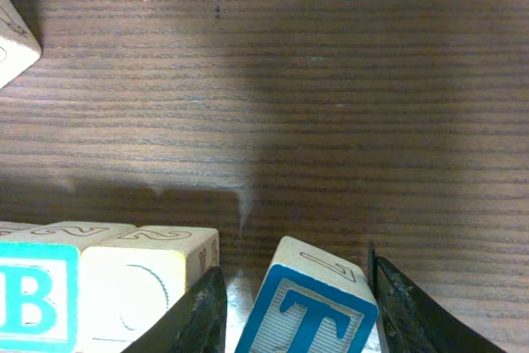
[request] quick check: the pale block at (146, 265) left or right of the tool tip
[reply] left
